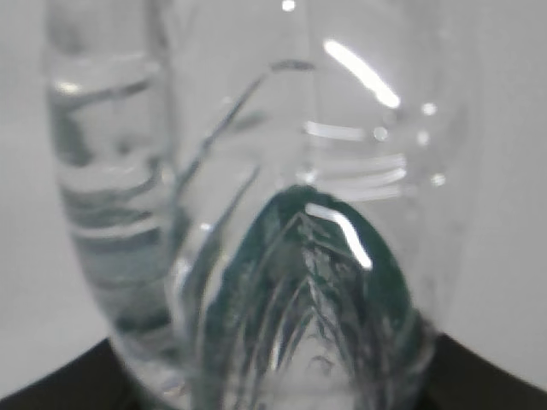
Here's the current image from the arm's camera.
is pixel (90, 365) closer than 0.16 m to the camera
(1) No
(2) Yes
2
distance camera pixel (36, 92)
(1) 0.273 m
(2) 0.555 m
1
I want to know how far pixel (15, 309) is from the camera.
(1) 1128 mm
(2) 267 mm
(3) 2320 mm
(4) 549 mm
2
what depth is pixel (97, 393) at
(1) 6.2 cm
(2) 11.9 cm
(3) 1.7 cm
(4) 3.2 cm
1
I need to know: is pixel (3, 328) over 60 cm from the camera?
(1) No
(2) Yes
1
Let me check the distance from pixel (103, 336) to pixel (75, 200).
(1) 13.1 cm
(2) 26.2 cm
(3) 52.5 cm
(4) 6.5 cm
1
